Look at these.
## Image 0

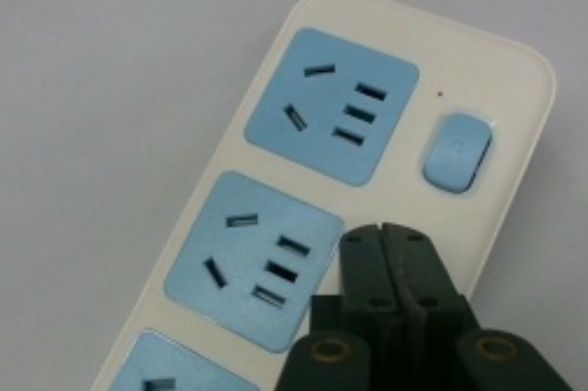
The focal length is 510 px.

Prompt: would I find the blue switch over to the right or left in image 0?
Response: right

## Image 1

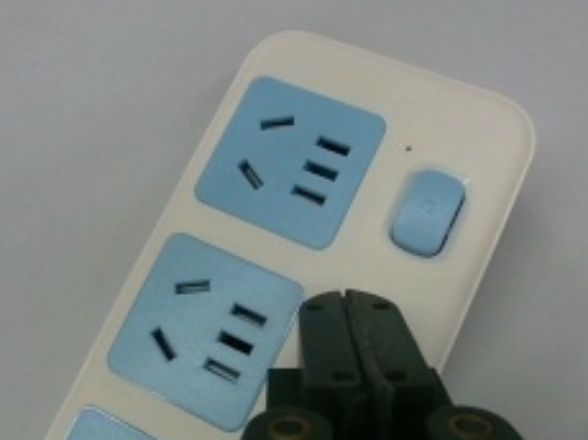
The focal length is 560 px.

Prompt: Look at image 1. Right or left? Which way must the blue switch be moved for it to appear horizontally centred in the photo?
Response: left

